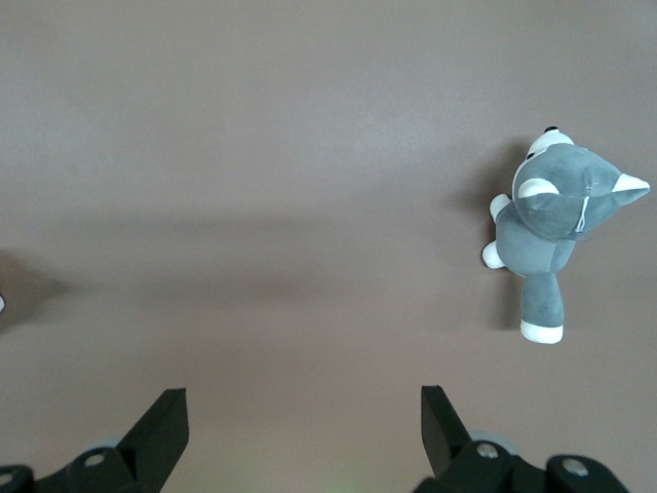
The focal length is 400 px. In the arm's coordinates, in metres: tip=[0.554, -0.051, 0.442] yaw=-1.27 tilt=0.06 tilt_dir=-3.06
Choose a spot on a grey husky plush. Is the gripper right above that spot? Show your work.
Grey husky plush: at (567, 189)
Where the gripper would land: (325, 235)
Error right in the image ~ 0.276 m
Error up in the image ~ 0.072 m
Image right, in the arm's axes = (cos(yaw), sin(yaw)) = (cos(-1.27), sin(-1.27)) = (0.296, -0.955)
Image up, in the arm's axes = (-sin(yaw), cos(yaw)) = (0.955, 0.296)
Move = error right * image right + error up * image up = 0.276 * (0.296, -0.955) + 0.072 * (0.955, 0.296) = (0.150, -0.242) m
New position = tip + move = (0.554, -0.051) + (0.150, -0.242) = (0.704, -0.293) m
Distance to move = sqrt(0.150**2 + (-0.242)**2) = 0.285 m
Lined up (within 0.02 m)? 0.285 >= 0.02, so no
